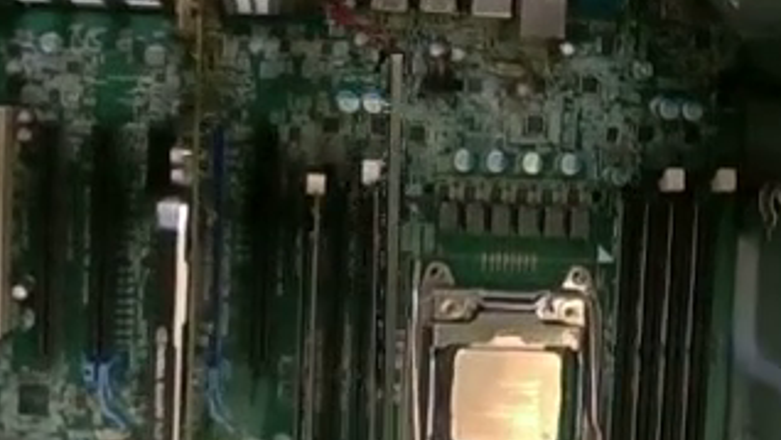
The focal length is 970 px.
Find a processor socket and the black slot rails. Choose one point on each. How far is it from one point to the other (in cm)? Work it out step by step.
Processor socket: at (507, 394), depth ~ 37.4 cm
Black slot rails: at (674, 345), depth ~ 38.1 cm
Difference across the image ~ 7.0 cm
Depth difference = 38.1 - 37.4 = 0.7 cm
Distance = sqrt(difference across the image**2 + depth difference**2) = sqrt(7.0**2 + 0.7**2) = 7.0 cm
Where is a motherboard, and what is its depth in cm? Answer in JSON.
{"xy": [575, 109], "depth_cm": 37.7}
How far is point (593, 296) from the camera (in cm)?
37.9
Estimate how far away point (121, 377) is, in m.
0.372
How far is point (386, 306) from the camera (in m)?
0.371
